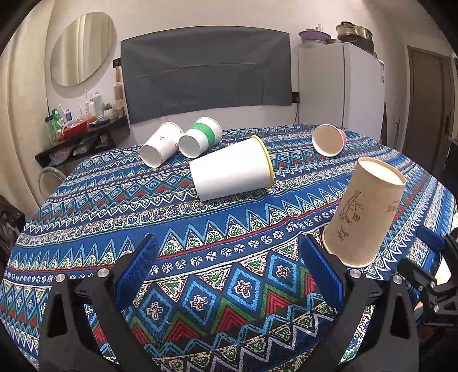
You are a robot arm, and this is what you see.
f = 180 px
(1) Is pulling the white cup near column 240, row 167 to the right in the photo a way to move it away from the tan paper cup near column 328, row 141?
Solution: no
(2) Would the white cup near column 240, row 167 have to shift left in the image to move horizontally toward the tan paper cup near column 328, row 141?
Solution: no
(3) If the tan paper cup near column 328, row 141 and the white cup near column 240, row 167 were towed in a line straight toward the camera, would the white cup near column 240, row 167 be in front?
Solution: yes
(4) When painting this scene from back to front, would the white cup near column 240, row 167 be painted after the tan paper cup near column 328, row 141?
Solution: yes
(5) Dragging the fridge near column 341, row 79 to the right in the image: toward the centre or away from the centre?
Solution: away from the centre
